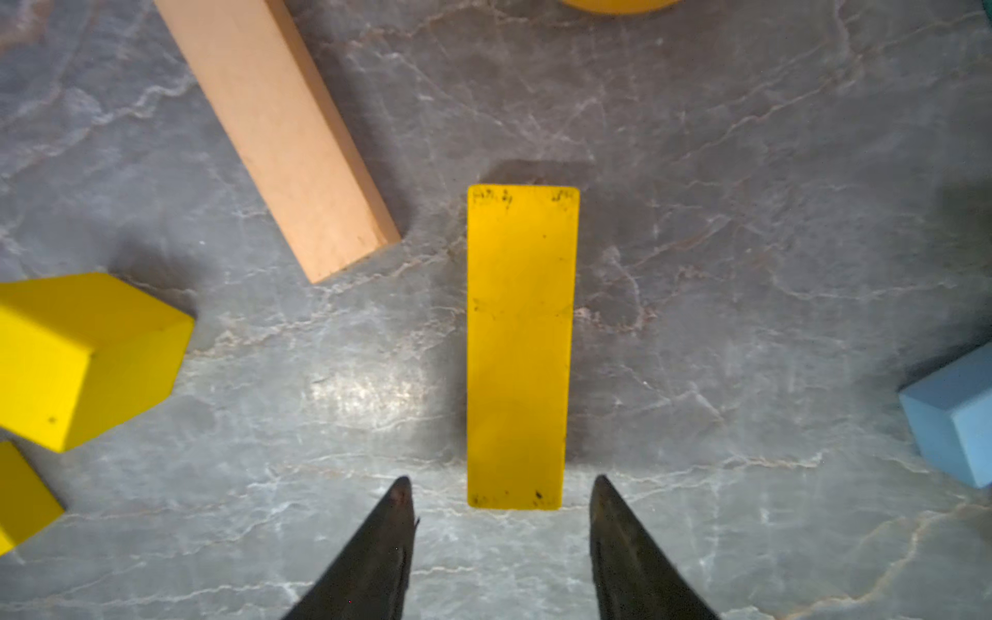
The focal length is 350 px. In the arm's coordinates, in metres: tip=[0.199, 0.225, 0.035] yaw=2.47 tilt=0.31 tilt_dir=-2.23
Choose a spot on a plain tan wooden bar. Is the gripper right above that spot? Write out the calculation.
Plain tan wooden bar: pixel (239, 42)
Going straight down, the gripper lands at: (500, 485)
Gap right in the image ≈ -0.065 m
Gap up in the image ≈ 0.109 m
Image right, in the arm's axes = (cos(yaw), sin(yaw)) = (cos(2.47), sin(2.47)) = (-0.783, 0.622)
Image up, in the arm's axes = (-sin(yaw), cos(yaw)) = (-0.622, -0.783)
Move = gap right × image right + gap up × image up = -0.065 × (-0.783, 0.622) + 0.109 × (-0.622, -0.783) = (-0.017, -0.126) m
New position = tip + move = (0.199, 0.225) + (-0.017, -0.126) = (0.182, 0.099) m
Distance to move = √((-0.017)² + (-0.126)²) = 0.127 m
Lined up (within 0.02 m)? 0.127 ≥ 0.02, so no
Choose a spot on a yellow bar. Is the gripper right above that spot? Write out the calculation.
Yellow bar: pixel (521, 220)
Going straight down, the gripper lands at: (500, 485)
Gap right in the image ≈ 0.005 m
Gap up in the image ≈ 0.069 m
Image right, in the arm's axes = (cos(yaw), sin(yaw)) = (cos(2.47), sin(2.47)) = (-0.783, 0.622)
Image up, in the arm's axes = (-sin(yaw), cos(yaw)) = (-0.622, -0.783)
Move = gap right × image right + gap up × image up = 0.005 × (-0.783, 0.622) + 0.069 × (-0.622, -0.783) = (-0.047, -0.051) m
New position = tip + move = (0.199, 0.225) + (-0.047, -0.051) = (0.152, 0.174) m
Distance to move = √((-0.047)² + (-0.051)²) = 0.069 m
Lined up (within 0.02 m)? 0.069 ≥ 0.02, so no
